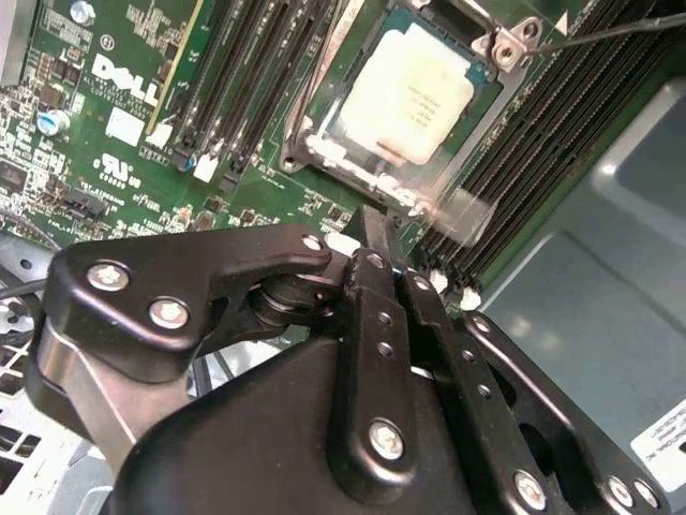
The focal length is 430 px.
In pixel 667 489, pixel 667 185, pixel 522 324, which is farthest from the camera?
pixel 522 324

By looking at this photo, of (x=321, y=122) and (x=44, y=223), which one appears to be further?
(x=44, y=223)

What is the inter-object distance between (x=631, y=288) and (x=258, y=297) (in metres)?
0.135

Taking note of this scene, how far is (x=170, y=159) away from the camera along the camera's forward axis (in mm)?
172

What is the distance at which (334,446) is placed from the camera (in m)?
0.062

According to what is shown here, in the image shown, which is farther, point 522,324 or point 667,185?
point 522,324

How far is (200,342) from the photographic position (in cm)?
7.0

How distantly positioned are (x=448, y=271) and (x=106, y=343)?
0.167 m

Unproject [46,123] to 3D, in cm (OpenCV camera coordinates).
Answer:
(-11.8, -5.3, 16.8)

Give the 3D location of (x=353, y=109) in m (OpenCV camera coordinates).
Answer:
(0.005, -0.059, 0.172)

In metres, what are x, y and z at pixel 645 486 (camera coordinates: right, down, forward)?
(0.062, 0.047, 0.086)

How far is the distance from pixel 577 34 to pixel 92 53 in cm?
19.3

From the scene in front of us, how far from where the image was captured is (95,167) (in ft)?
0.612

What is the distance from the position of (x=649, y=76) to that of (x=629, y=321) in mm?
106

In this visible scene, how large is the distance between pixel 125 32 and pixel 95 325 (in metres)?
0.145

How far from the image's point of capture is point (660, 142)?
175 millimetres

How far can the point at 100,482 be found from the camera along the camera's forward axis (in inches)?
6.29

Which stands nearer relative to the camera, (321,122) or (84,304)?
(84,304)

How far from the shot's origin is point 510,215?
0.204 metres

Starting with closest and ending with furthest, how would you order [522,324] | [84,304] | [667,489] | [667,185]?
[84,304]
[667,489]
[667,185]
[522,324]

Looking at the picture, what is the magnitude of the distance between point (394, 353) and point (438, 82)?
0.413 ft

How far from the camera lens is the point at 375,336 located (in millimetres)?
84

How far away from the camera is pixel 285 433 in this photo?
0.206 ft
